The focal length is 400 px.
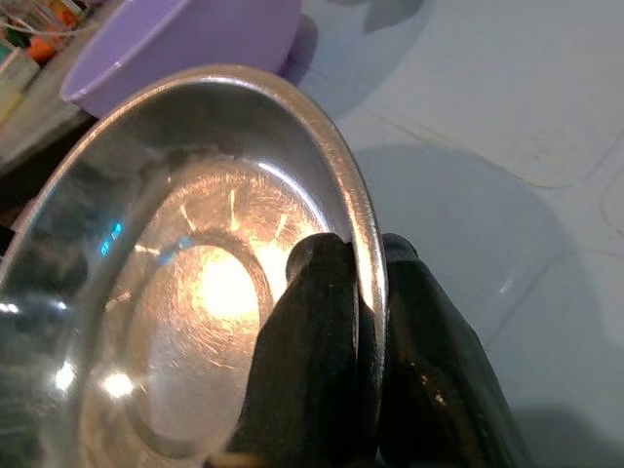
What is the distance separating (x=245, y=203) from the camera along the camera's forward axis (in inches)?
5.50

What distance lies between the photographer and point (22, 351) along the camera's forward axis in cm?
15.0

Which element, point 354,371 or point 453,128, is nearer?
point 354,371

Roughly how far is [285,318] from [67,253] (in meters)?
0.135

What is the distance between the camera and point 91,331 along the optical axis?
0.161m

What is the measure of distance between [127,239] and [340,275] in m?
0.126

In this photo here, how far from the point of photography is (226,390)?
0.122 meters

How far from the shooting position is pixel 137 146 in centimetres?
14.6

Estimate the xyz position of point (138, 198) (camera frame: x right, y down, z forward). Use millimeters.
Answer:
(-71, -12, 160)

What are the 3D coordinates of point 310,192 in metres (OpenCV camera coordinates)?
(-0.001, -0.011, 0.124)

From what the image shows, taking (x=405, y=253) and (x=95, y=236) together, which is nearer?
(x=405, y=253)

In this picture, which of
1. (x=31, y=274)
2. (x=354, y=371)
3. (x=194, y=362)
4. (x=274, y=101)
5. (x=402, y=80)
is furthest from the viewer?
(x=402, y=80)

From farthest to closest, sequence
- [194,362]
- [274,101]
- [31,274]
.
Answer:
1. [31,274]
2. [194,362]
3. [274,101]

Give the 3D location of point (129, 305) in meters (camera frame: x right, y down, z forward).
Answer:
(-0.074, 0.031, 0.158)

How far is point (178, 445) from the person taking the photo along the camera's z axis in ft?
0.409

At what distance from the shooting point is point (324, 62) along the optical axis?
23.1cm

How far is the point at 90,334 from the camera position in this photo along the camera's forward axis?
0.160 meters

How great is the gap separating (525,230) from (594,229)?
0.054 ft

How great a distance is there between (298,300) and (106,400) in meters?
0.121

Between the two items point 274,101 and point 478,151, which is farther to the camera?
point 478,151

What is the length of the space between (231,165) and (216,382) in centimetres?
7.5

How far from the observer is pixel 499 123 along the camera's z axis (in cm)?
13.8

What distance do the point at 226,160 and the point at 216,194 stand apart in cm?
1.3
